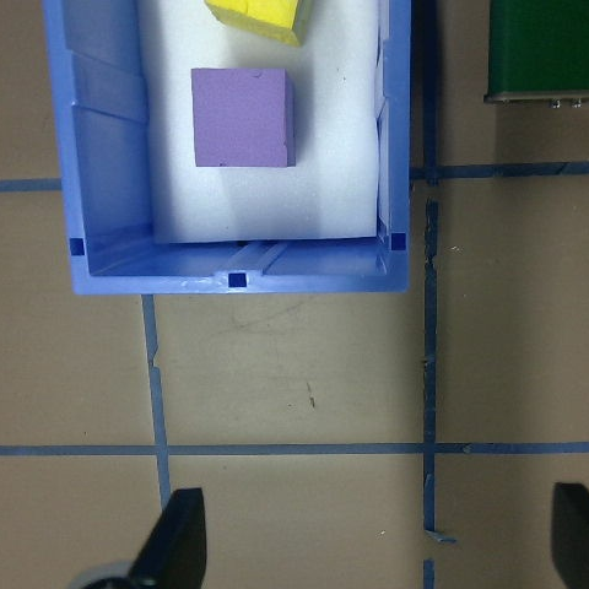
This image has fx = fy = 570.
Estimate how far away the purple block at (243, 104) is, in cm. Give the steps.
Physical span ~ 6.0 cm
Endpoints: (243, 69), (243, 166)
Span in pixels = 166 - 69 = 97 px
Depth = focal length * physical span / span in pixels = 570 * 6.0 / 97 = 35.3 cm
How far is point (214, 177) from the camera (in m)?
0.432
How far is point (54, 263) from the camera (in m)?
0.485
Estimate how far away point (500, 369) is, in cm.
48.4
